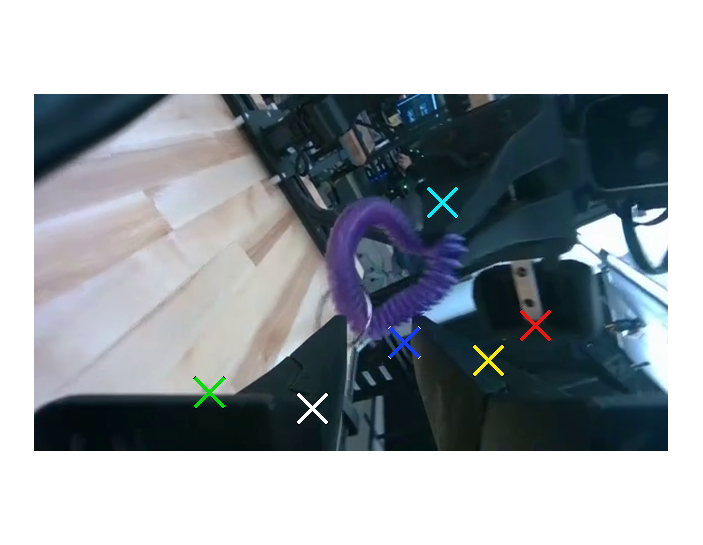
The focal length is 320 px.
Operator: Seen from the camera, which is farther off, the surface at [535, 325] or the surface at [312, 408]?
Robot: the surface at [535, 325]
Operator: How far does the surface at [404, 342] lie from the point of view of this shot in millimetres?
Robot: 808 millimetres
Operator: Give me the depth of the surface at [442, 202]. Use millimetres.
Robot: 129 millimetres
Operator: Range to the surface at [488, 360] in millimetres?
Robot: 73 millimetres
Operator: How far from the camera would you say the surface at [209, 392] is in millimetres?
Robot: 279 millimetres
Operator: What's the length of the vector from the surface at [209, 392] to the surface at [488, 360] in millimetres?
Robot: 271 millimetres
